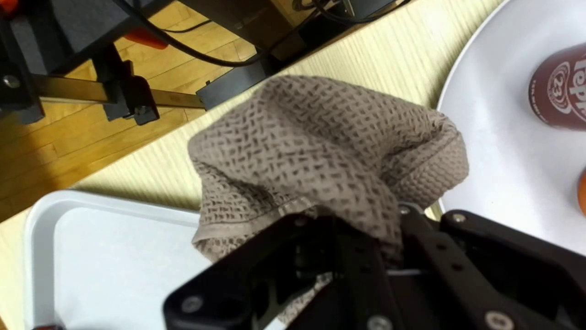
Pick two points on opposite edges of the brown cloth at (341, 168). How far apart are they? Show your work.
Real size ≈ 12.8 cm
Edge pixels: (195, 168), (468, 169)
Apparent size = √((468 - 195)² + (169 - 168)²) = 273 px
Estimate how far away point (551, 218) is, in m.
0.25
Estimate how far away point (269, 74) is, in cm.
91.8
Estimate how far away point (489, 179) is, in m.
0.25
